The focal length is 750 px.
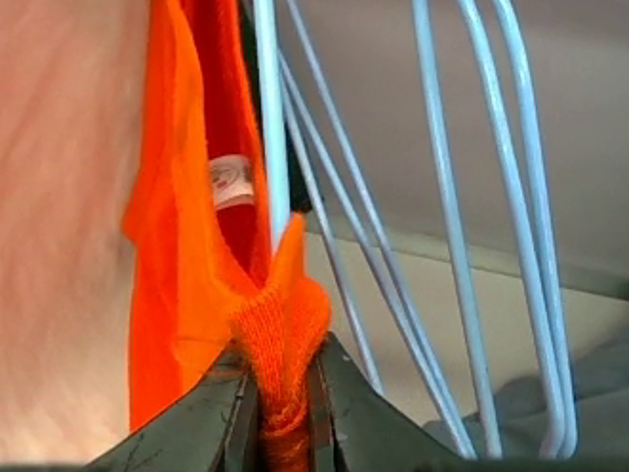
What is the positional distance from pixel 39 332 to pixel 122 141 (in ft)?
0.39

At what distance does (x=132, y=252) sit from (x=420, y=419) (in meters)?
0.22

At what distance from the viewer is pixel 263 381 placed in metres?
0.12

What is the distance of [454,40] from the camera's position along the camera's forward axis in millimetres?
456

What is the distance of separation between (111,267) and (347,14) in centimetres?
20.9

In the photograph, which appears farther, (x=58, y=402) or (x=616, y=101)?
(x=616, y=101)

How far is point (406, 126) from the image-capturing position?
1.698 feet

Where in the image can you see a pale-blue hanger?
(262,73)

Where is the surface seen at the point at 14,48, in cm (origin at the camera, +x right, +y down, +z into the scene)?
(-13.4, -8.4, 33.0)

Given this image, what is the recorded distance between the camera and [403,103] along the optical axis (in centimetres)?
50.3

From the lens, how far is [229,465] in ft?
0.28

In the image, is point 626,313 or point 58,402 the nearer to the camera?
point 58,402

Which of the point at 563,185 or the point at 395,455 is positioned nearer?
the point at 395,455

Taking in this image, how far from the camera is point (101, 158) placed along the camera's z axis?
407 millimetres

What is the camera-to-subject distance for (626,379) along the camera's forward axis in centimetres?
44.0

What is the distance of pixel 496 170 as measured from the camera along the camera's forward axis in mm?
537

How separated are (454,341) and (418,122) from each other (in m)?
0.16

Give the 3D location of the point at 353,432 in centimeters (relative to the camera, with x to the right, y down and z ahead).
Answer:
(0.5, 2.4, 9.1)
